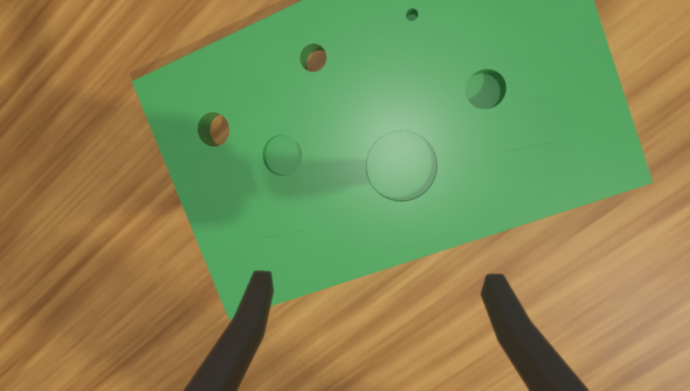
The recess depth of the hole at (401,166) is 4 mm.
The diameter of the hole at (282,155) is 21 mm.
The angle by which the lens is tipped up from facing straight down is 11°.
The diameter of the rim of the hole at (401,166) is 34 mm.
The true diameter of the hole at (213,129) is 17 mm.
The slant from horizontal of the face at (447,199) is 0°.
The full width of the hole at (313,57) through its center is 13 mm.
